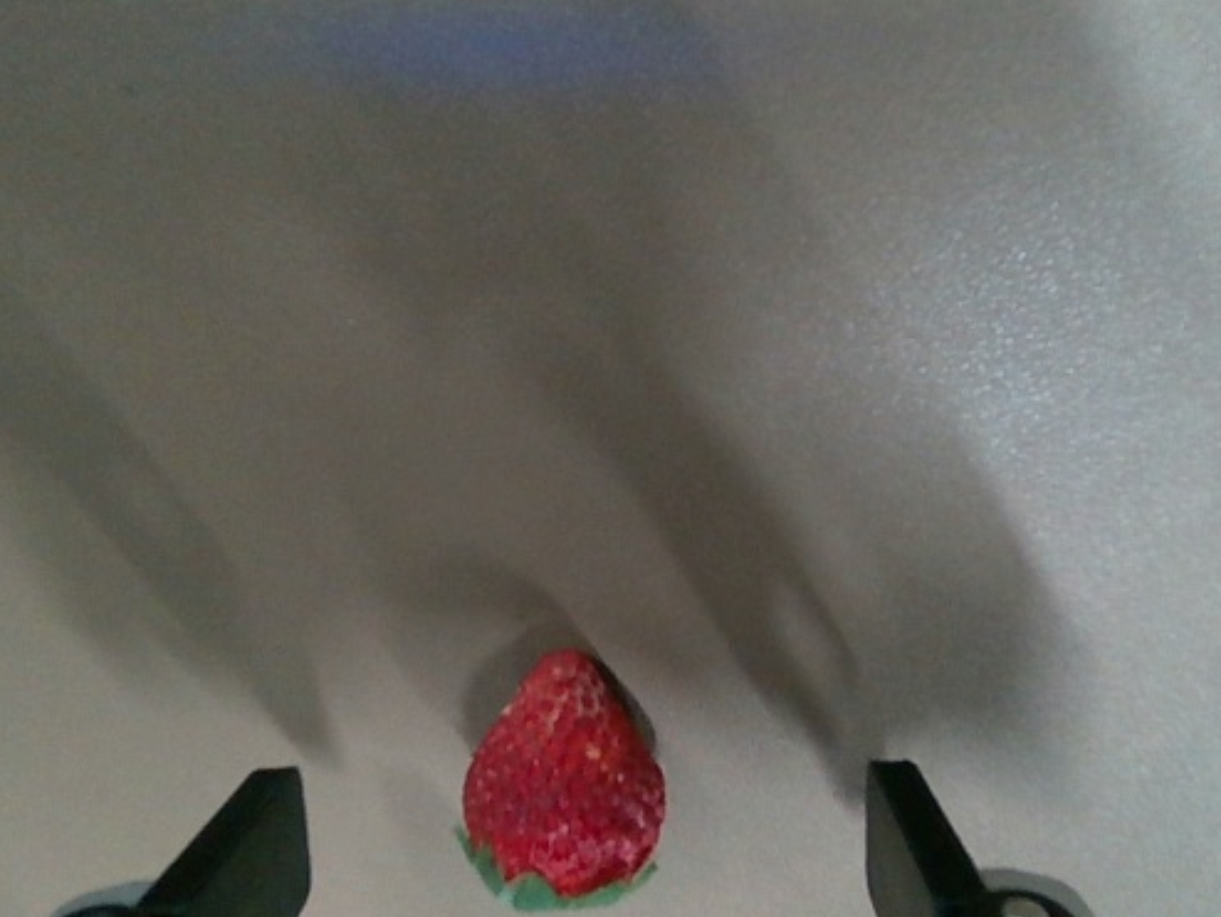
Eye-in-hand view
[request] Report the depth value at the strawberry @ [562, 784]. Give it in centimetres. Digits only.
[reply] 13.9
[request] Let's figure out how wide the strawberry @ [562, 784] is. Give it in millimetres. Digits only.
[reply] 30
